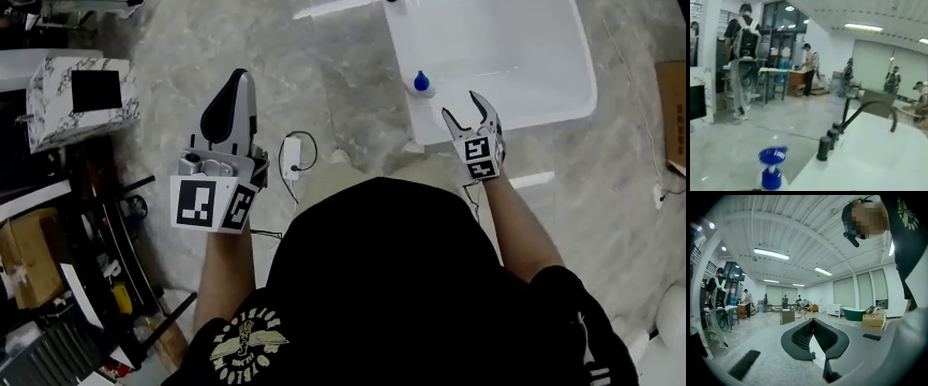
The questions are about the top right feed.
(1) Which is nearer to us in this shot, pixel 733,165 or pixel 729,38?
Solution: The closer one is pixel 733,165.
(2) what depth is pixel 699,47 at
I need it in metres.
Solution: The depth is 1.83 m.
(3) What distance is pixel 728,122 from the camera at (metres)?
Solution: Roughly 1.87 m.
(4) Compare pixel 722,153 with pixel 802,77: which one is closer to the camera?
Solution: Should be pixel 722,153.
